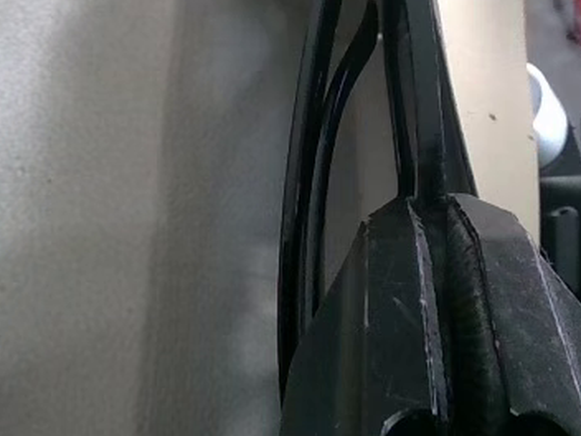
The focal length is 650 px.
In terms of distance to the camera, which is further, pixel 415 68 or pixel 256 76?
pixel 256 76

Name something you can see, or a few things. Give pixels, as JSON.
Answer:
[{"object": "glasses", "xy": [395, 2]}]

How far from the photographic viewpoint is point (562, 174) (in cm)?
40.5

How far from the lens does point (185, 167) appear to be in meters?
0.12

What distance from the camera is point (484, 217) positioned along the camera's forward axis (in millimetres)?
80

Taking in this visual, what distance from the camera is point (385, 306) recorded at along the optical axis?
0.07m

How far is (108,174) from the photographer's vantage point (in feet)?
0.35

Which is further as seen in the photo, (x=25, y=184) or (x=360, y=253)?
(x=25, y=184)

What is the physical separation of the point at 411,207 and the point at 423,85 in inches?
0.79

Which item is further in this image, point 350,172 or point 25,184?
point 350,172

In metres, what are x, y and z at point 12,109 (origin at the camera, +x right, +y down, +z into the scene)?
(-0.041, -0.016, 0.101)

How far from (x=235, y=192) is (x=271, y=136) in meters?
0.01

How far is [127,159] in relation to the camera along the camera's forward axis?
110mm

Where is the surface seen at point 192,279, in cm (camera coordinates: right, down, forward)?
(-1.6, 1.0, 11.1)

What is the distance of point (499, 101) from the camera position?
0.20 metres

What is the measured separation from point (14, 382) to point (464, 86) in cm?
14.2

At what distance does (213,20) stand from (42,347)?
68 millimetres

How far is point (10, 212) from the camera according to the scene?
9.8cm
